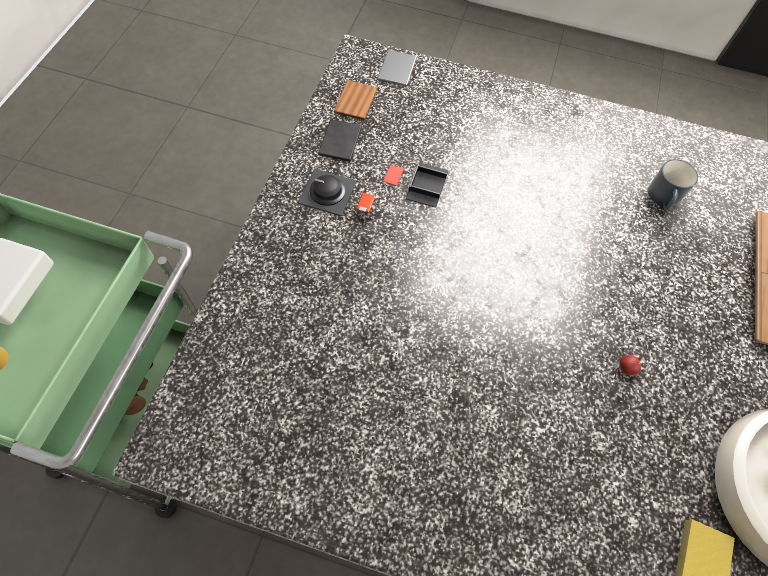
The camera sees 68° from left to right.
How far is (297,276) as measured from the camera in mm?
1466

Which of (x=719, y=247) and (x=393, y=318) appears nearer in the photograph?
(x=393, y=318)

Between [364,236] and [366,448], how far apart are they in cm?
56.5

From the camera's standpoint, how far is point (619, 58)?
330.4 centimetres

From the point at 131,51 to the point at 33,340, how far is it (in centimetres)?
239.5

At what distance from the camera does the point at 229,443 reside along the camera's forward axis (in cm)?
126.2

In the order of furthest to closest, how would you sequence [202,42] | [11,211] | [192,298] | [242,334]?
[202,42]
[192,298]
[11,211]
[242,334]

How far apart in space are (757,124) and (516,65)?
4.442ft

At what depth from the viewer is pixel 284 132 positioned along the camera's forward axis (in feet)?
9.623

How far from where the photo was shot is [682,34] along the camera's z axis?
324.1 centimetres

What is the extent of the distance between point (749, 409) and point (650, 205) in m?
0.603

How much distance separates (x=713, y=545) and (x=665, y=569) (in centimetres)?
11.2

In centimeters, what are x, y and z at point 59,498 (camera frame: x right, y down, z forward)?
(-119.2, 77.3, 207.3)

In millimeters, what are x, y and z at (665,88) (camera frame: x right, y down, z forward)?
(1598, -1132, 3204)

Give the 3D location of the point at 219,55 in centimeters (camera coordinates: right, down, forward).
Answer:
(-92.5, -130.8, 317.6)

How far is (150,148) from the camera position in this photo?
2.847m

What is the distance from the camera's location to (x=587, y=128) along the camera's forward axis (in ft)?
5.742

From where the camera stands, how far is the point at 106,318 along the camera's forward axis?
52.47 inches

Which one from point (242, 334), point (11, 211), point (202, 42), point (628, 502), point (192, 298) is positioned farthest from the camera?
point (202, 42)

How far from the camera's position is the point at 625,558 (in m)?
1.187

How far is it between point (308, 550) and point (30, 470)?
1087 millimetres

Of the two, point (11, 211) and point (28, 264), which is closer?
point (28, 264)
